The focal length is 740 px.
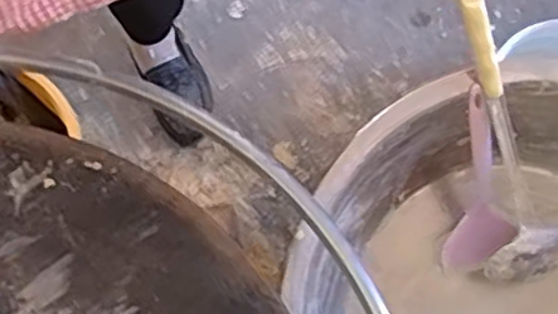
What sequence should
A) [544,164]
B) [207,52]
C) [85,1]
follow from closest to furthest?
[85,1] < [544,164] < [207,52]

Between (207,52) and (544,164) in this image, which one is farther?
(207,52)

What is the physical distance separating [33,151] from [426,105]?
1.267ft

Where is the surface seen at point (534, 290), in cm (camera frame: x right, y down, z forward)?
(31.4, 16.5, 88.7)

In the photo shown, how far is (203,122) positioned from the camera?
615mm

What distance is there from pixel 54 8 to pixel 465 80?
0.430 meters

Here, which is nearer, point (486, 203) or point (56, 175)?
point (56, 175)

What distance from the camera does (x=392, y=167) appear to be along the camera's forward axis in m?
0.834

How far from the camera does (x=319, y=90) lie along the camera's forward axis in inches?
46.30

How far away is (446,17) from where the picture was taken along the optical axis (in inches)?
47.20

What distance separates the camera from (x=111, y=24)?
1203 mm

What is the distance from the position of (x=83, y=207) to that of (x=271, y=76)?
0.654 meters

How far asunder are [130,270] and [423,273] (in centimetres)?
46.3

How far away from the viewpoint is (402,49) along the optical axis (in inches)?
46.67

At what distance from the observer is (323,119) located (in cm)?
115.8

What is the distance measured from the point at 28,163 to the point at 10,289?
90mm

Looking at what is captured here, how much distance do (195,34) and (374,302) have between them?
72.3 centimetres

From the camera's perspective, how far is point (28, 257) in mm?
552

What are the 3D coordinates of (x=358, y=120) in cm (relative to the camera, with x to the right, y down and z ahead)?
(12.5, -5.7, 115.4)

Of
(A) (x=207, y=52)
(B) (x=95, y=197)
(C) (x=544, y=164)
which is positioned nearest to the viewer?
(B) (x=95, y=197)

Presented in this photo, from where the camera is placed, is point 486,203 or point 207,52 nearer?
point 486,203

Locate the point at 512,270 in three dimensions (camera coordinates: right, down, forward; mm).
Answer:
(260, 127, 808)

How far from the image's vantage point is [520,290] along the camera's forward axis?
2.919 ft
